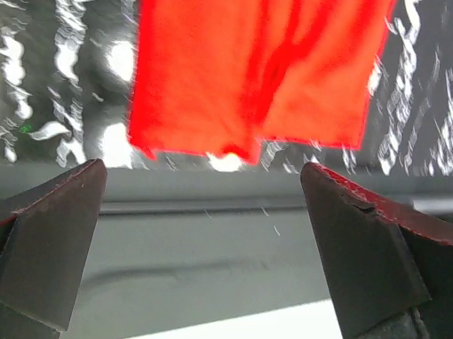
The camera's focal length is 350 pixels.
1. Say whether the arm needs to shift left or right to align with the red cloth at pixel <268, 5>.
Right.
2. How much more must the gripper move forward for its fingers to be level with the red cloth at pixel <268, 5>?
18.0 cm.
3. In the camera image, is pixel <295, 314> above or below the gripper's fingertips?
Below.
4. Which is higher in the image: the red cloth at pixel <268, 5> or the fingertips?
The red cloth at pixel <268, 5>.
